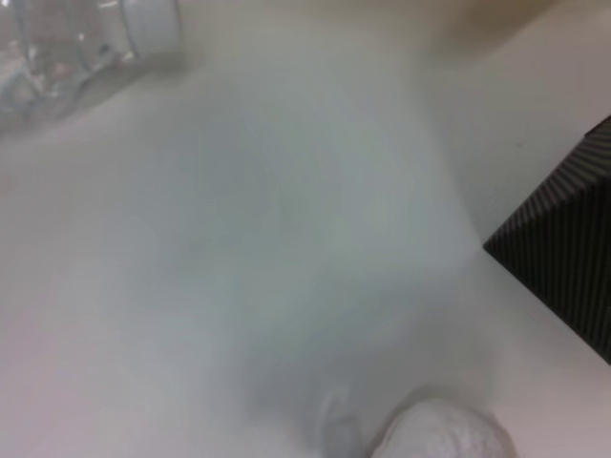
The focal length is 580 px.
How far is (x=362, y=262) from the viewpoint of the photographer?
23.2cm

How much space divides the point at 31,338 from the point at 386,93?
0.172 meters

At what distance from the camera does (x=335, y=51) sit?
252mm

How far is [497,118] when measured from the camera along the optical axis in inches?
9.76

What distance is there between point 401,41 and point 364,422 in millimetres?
160

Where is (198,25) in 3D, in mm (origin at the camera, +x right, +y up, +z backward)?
(-49, 89, -252)

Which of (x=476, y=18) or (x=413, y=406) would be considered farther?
(x=476, y=18)

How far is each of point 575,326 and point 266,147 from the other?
0.141 m

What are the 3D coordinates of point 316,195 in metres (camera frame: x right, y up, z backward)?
(0.002, 0.015, -0.237)

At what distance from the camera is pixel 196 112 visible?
24.4 cm

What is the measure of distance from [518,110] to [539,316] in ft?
0.287

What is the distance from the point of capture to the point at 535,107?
249 millimetres

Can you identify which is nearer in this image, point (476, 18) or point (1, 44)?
point (1, 44)

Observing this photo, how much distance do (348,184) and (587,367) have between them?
0.117 meters

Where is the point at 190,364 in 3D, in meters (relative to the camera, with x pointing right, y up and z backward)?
(-0.046, -0.051, -0.221)

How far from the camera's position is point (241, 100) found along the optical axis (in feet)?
0.805

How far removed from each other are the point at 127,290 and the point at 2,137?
0.271ft

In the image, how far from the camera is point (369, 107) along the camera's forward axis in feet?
0.810

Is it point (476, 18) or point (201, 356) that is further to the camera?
point (476, 18)

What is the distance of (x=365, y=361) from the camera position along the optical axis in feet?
0.733

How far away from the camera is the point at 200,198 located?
23.5 centimetres
